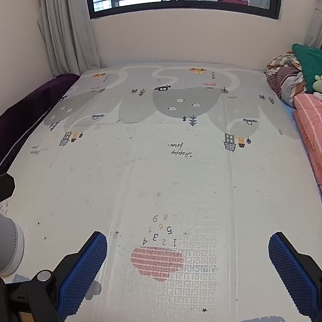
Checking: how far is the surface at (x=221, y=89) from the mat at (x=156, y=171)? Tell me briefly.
Straight line: 0.747 m.
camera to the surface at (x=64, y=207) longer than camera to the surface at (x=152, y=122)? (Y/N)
N.
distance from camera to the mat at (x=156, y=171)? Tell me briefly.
About 0.789 m from the camera.
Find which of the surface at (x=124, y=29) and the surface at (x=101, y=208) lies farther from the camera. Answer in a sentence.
My answer is the surface at (x=124, y=29).
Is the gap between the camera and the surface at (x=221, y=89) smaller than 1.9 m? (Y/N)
Y.
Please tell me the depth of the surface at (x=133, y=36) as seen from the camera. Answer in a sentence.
The camera is 1.448 m from the surface at (x=133, y=36).
